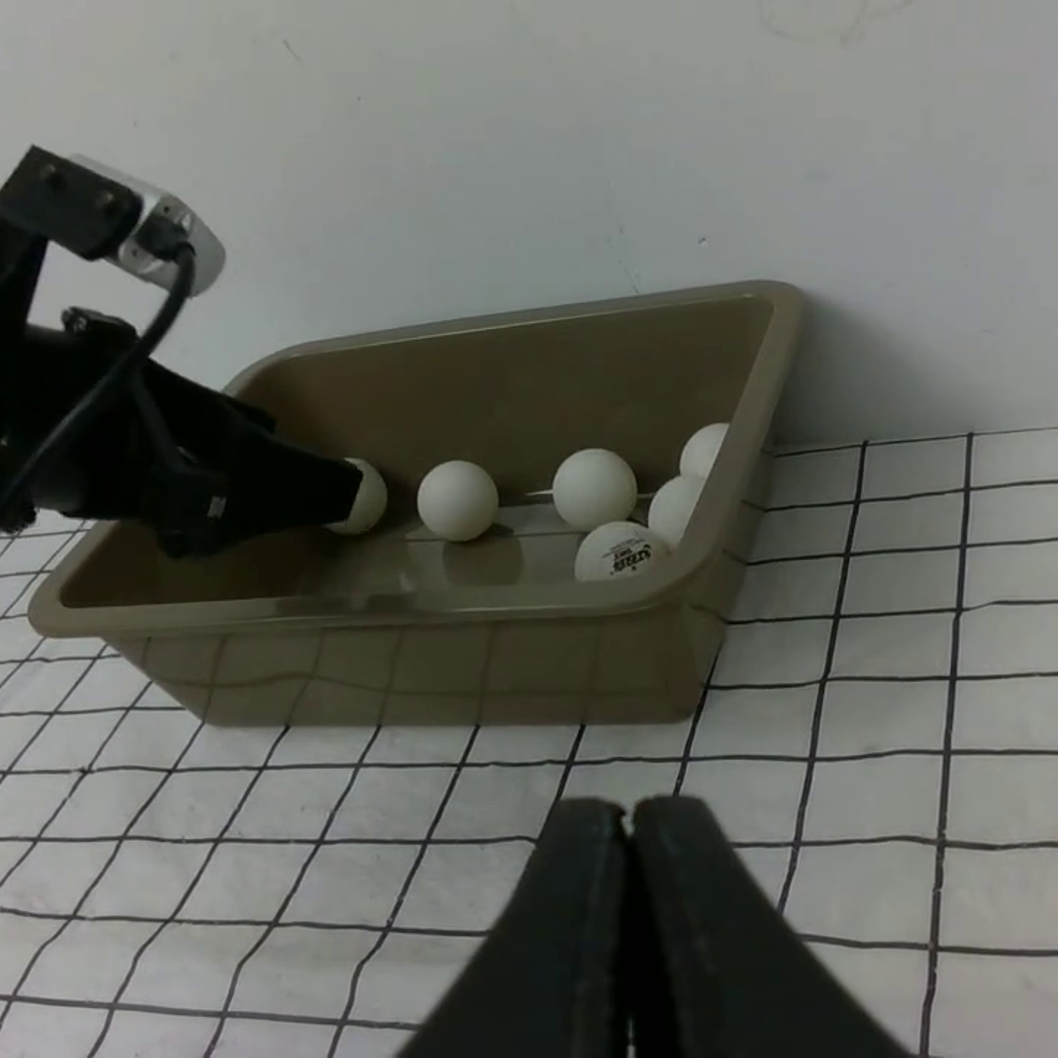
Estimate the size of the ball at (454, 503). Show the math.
Actual size: about 3.9 cm
Opposite edges: (429, 529), (485, 473)
Size in pixels = sqrt((485 - 429)^2 + (529 - 473)^2) = 79 px
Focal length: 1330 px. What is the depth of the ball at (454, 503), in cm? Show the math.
Depth = focal length * actual size / size in pixels = 1330 * 3.9 / 79 = 65.7 cm
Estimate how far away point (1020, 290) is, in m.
0.568
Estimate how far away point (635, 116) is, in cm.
57.1
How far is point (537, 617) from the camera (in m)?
0.452
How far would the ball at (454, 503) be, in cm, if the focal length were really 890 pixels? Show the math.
Depth = focal length * actual size / size in pixels = 890 * 3.9 / 79 = 43.9 cm
